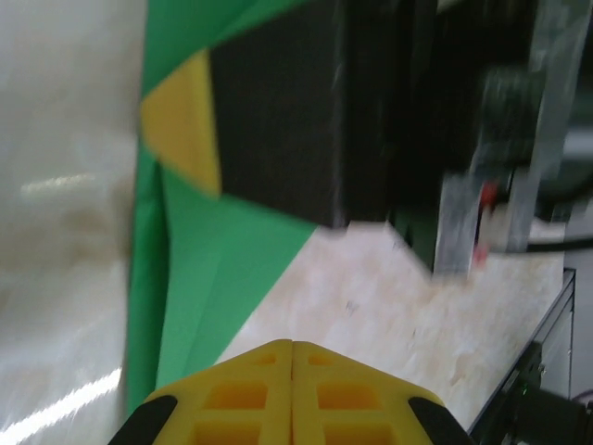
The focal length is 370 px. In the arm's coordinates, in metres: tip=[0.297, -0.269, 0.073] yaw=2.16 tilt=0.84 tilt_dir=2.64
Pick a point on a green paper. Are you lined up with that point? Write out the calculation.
Green paper: pixel (210, 257)
Going straight down, the gripper lands at: (181, 305)
Gap right in the image ~ 0.012 m
Gap up in the image ~ 0.016 m
Image right, in the arm's axes = (cos(yaw), sin(yaw)) = (cos(2.16), sin(2.16)) = (-0.556, 0.831)
Image up, in the arm's axes = (-sin(yaw), cos(yaw)) = (-0.831, -0.556)
Move = gap right * image right + gap up * image up = 0.012 * (-0.556, 0.831) + 0.016 * (-0.831, -0.556) = (-0.020, 0.001) m
New position = tip + move = (0.297, -0.269) + (-0.020, 0.001) = (0.277, -0.268) m
Length of the move = sqrt((-0.020)**2 + 0.001**2) = 0.02002 m
Lined up (within 0.02 m)? 0.02002 >= 0.02, so no
